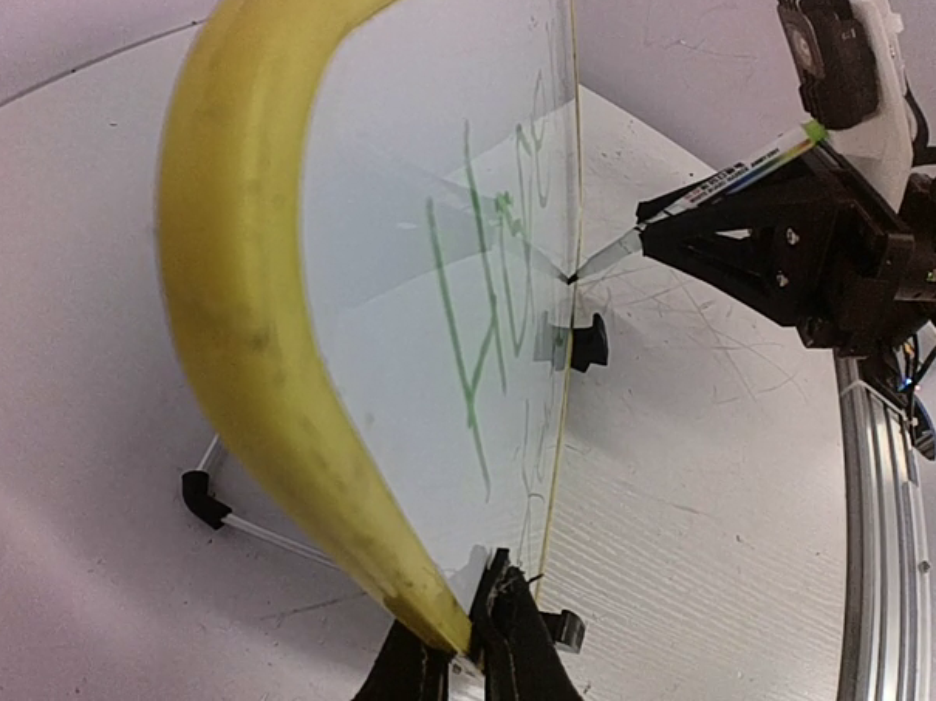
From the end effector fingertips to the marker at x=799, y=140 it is 207 millimetres.
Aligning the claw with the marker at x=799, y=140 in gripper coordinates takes 137 millimetres to the right and 77 millimetres up.
